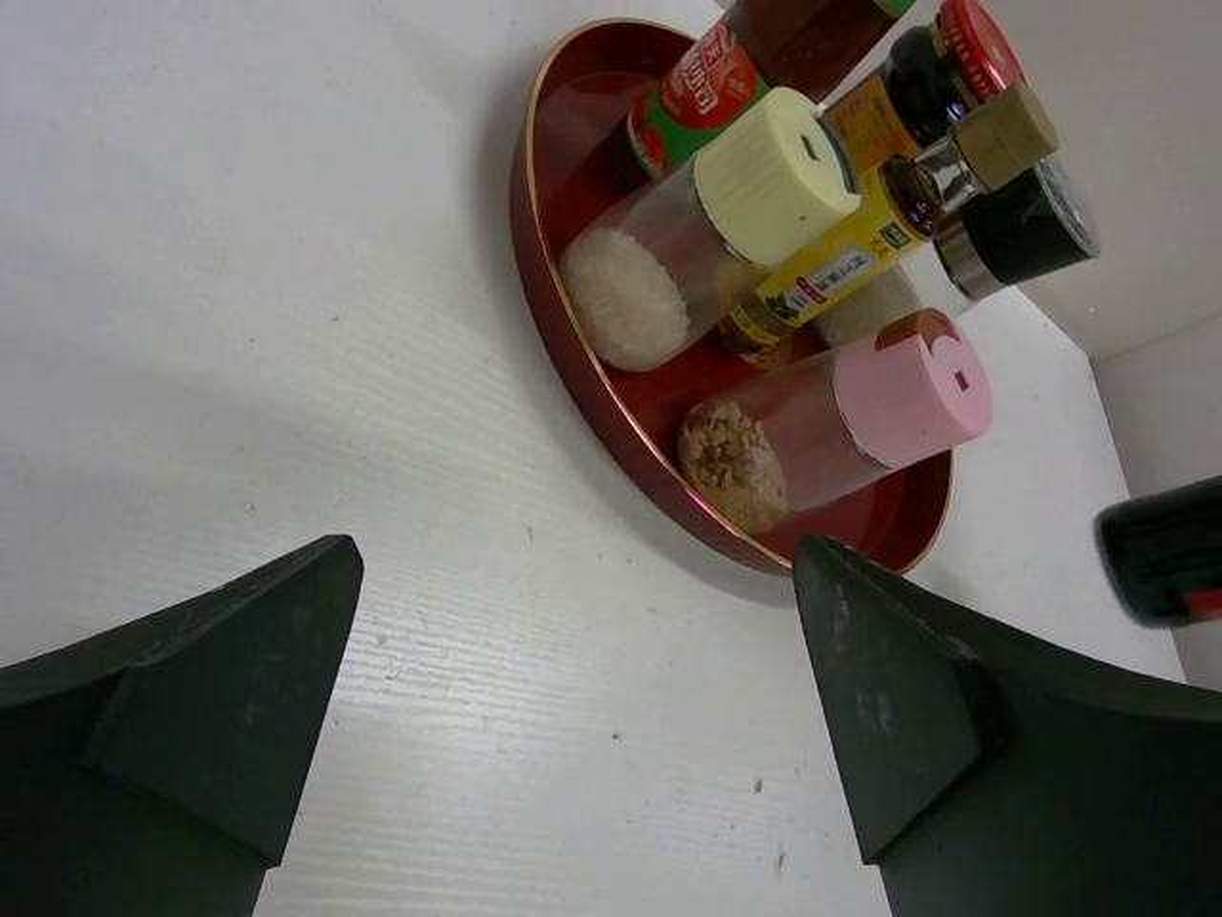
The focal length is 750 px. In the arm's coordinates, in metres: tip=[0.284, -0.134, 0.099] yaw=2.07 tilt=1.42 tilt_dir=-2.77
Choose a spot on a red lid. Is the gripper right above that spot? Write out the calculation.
Red lid: at (990, 65)
Where the gripper would land: (381, 643)
Error right in the picture ≈ 0.172 m
Error up in the picture ≈ 0.248 m
Picture right, in the arm's axes = (cos(yaw), sin(yaw)) = (cos(2.07), sin(2.07)) = (-0.479, 0.878)
Picture up, in the arm's axes = (-sin(yaw), cos(yaw)) = (-0.878, -0.479)
Move = error right · picture right + error up · picture up = 0.172 · (-0.479, 0.878) + 0.248 · (-0.878, -0.479) = (-0.300, 0.032) m
Goal = tip + move = (0.284, -0.134) + (-0.300, 0.032) = (-0.016, -0.102) m
Length of the move = √((-0.300)² + 0.032²) = 0.302 m
Lined up (within 0.02 m)? 0.302 ≥ 0.02, so no
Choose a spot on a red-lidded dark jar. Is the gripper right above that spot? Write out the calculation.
Red-lidded dark jar: at (948, 65)
Where the gripper would land: (381, 643)
Error right in the picture ≈ 0.162 m
Error up in the picture ≈ 0.252 m
Picture right, in the arm's axes = (cos(yaw), sin(yaw)) = (cos(2.07), sin(2.07)) = (-0.479, 0.878)
Picture up, in the arm's axes = (-sin(yaw), cos(yaw)) = (-0.878, -0.479)
Move = error right · picture right + error up · picture up = 0.162 · (-0.479, 0.878) + 0.252 · (-0.878, -0.479) = (-0.299, 0.022) m
Goal = tip + move = (0.284, -0.134) + (-0.299, 0.022) = (-0.015, -0.112) m
Length of the move = √((-0.299)² + 0.022²) = 0.300 m
Lined up (within 0.02 m)? 0.300 ≥ 0.02, so no
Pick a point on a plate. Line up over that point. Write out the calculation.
Plate: at (592, 77)
Where the gripper would land: (381, 643)
Error right in the picture ≈ 0.059 m
Error up in the picture ≈ 0.286 m
Picture right, in the arm's axes = (cos(yaw), sin(yaw)) = (cos(2.07), sin(2.07)) = (-0.479, 0.878)
Picture up, in the arm's axes = (-sin(yaw), cos(yaw)) = (-0.878, -0.479)
Move = error right · picture right + error up · picture up = 0.059 · (-0.479, 0.878) + 0.286 · (-0.878, -0.479) = (-0.279, -0.085) m
Goal = tip + move = (0.284, -0.134) + (-0.279, -0.085) = (0.005, -0.219) m
Length of the move = √((-0.279)² + (-0.085)²) = 0.292 m
Lined up before moving (within 0.02 m)? 0.292 ≥ 0.02, so no
